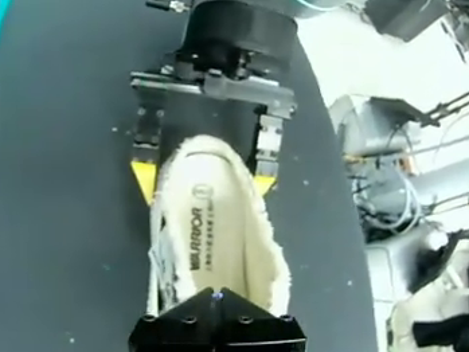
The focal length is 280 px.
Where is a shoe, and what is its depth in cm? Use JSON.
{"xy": [217, 230], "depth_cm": 22.7}
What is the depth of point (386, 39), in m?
1.73
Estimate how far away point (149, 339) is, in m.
0.07
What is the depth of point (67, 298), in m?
0.21
